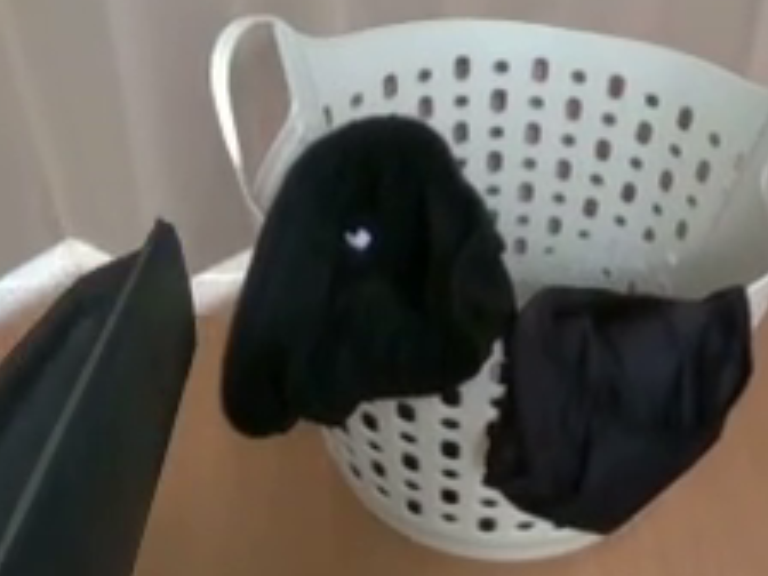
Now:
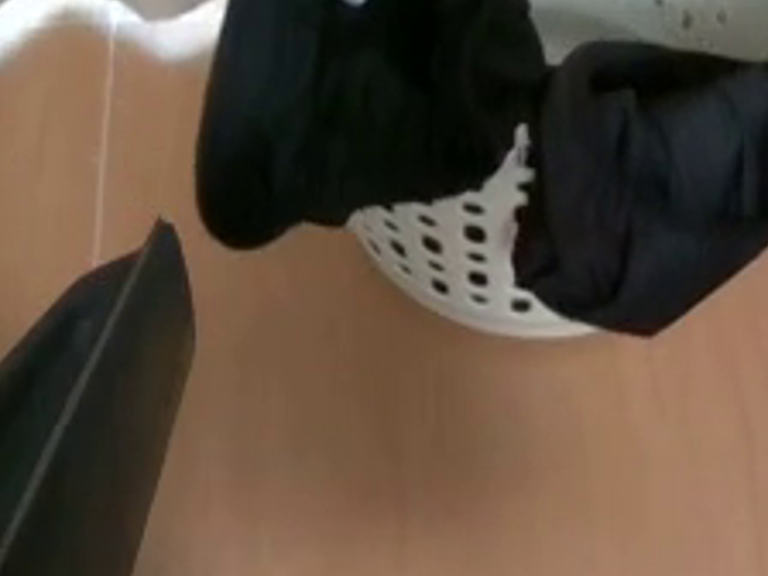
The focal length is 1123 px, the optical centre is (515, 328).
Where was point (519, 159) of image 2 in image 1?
[493, 374]
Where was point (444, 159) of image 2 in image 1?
[434, 365]
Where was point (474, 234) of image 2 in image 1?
[449, 450]
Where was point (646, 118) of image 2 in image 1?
[601, 338]
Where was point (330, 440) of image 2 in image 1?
out of view
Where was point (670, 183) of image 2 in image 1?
[621, 393]
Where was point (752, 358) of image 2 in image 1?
out of view
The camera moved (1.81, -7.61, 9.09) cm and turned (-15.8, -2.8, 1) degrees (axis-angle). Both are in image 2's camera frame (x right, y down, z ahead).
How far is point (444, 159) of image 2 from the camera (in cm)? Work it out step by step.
Match in image 1: (434, 365)
Lens distortion: small
Corrected for the turn = (434, 365) rotated by (15.8, 2.8, -1) degrees = (486, 51)
Shift in y = 51 − 159 = -108 px
Pixels from centre = 51 − 328 = -277 px
Depth = (focal length × move down − pixels from centre × move ahead) ÷ shift = (1123 × (-7.61) − (-277) × 9.09) ÷ (-108) = (-8546.03 − (-2517.93)) ÷ (-108) = -6028.1 ÷ (-108) = 55.8 cm
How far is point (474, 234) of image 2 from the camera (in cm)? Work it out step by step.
Match in image 1: (449, 450)
Lens distortion: small
Corrected for the turn = (449, 450) rotated by (15.8, 2.8, -1) degrees = (503, 139)
Shift in y = 139 − 234 = -95 px
Pixels from centre = 139 − 328 = -189 px
Depth = (focal length × move down − pixels from centre × move ahead) ÷ shift = (1123 × (-7.61) − (-189) × 9.09) ÷ (-95) = (-8546.03 − (-1718.01)) ÷ (-95) = -6828.02 ÷ (-95) = 71.9 cm
